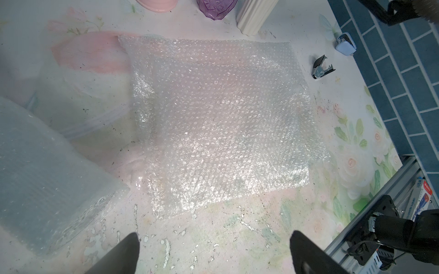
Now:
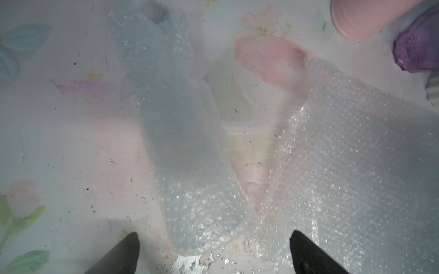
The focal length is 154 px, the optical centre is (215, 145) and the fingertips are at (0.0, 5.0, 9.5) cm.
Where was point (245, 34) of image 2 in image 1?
[59, 40]
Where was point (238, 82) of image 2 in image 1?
[74, 84]
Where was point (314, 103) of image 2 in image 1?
[149, 72]
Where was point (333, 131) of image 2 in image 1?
[177, 86]
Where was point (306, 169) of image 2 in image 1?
[174, 125]
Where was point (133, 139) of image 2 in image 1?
out of view
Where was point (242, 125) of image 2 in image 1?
[98, 119]
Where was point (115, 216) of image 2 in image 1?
out of view
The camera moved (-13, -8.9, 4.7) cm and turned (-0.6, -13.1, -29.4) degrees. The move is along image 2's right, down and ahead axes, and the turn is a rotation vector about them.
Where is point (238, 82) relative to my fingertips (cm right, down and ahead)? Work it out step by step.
Match in image 1: (74, 84)
Lens distortion: small
Corrected for the turn = (74, 84) rotated by (0.6, 13.1, 29.4) degrees = (166, 45)
Disparity in x = 166 - 238 = -72 px
Pixels from centre = 166 - 215 = -49 px
Depth = (focal length * move right - pixels from centre * move ahead) / disparity = (154 * (-13) - (-49) * 4.7) / (-72) = (-2002 - (-230.3)) / (-72) = -1771.7 / (-72) = 24.6 cm
Right of the camera: about 3.8 cm
Down from the camera: about -9.4 cm
From the fingertips = (right, down, depth) - fingertips = (3.8, -9.4, 24.6) - (0.0, 5.0, 9.5) = (3.8, -14.4, 15.1) cm
If I closed now, would that point be between the fingertips? no
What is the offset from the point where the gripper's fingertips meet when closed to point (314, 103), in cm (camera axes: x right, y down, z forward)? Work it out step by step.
Match in image 1: (149, 72)
Lens distortion: small
Corrected for the turn = (149, 72) rotated by (0.6, 13.1, 29.4) degrees = (228, 59)
Disparity in x = 228 - 314 = -86 px
Pixels from centre = 228 - 215 = 13 px
Depth = (focal length * move right - pixels from centre * move ahead) / disparity = (154 * (-13) - 13 * 4.7) / (-86) = (-2002 - 61.1) / (-86) = -2063.1 / (-86) = 24.0 cm
Right of the camera: about 15.6 cm
Down from the camera: about -6.1 cm
From the fingertips = (right, down, depth) - fingertips = (15.6, -6.1, 24.0) - (0.0, 5.0, 9.5) = (15.6, -11.1, 14.5) cm
If I closed now, would that point be between the fingertips? no
